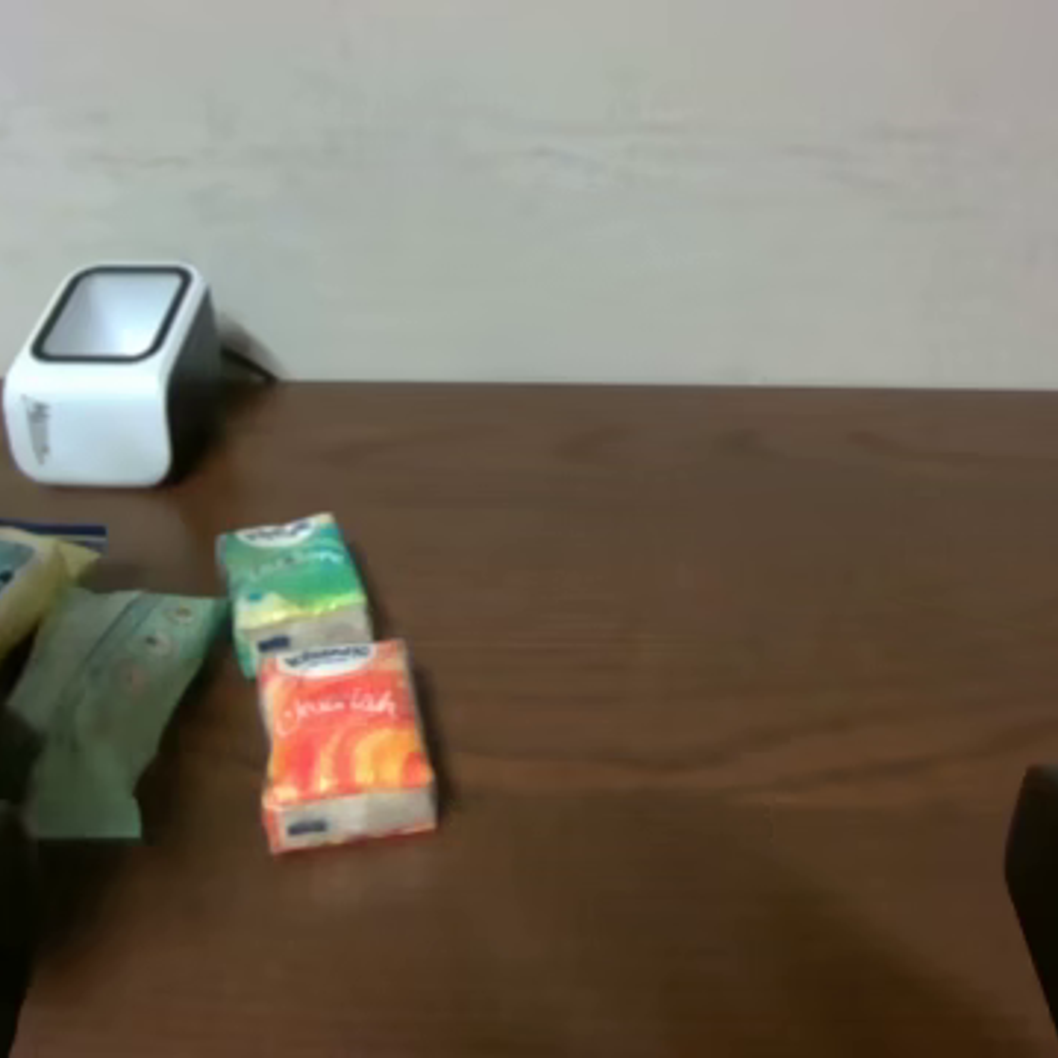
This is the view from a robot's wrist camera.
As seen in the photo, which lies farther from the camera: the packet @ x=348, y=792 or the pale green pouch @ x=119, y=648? pale green pouch
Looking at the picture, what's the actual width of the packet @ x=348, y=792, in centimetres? 4.6
